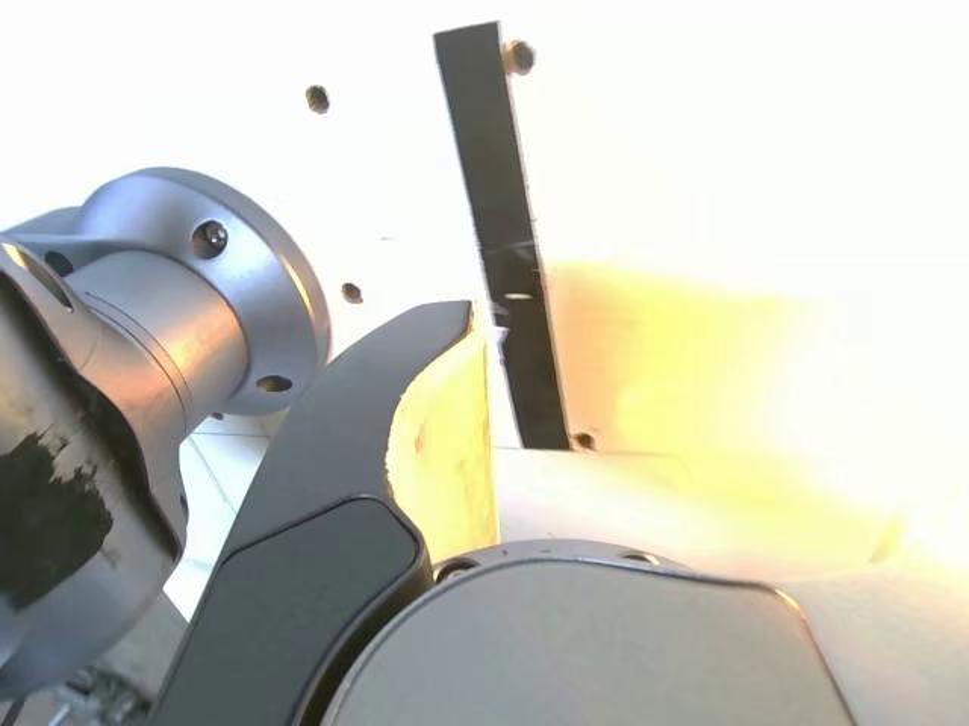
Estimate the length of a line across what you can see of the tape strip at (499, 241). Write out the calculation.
Actual size ≈ 1.8 cm
Edges: (478, 245), (533, 235)
Apparent size = √((533 - 478)² + (245 - 235)²) = 56 px
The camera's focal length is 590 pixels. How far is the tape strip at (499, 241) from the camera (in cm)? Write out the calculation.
Distance from the camera = focal length · actual size / apparent size = 590 · 1.8 / 56 = 19.0 cm
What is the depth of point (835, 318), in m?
0.175
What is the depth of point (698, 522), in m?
0.237
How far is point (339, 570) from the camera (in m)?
0.067
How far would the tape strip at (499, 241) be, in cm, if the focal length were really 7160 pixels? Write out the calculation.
Distance from the camera = focal length · actual size / apparent size = 7160 · 1.8 / 56 = 230.1 cm
